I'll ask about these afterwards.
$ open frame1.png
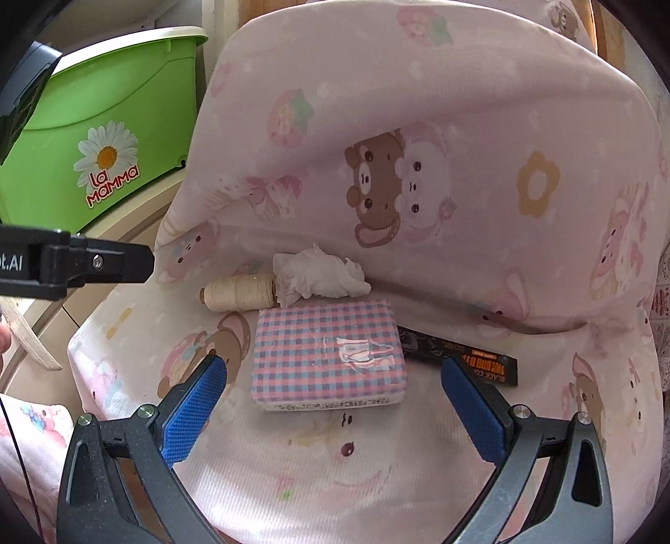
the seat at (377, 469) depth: 4 in.
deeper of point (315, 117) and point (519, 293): Point (519, 293).
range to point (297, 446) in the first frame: 4 in.
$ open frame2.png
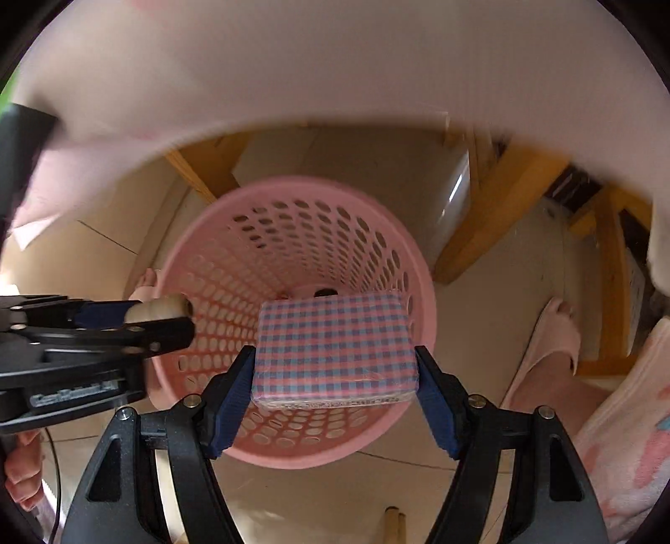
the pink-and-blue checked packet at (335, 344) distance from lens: 4 in.
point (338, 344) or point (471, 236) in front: Point (338, 344).
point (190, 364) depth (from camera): 9 in.
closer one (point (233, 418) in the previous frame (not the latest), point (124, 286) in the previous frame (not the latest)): Point (233, 418) in the previous frame (not the latest).
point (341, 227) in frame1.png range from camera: 7 in.
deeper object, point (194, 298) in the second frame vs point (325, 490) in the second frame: Point (325, 490) in the second frame.
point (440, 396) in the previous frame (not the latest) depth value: 5 in.
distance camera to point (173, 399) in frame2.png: 7 in.
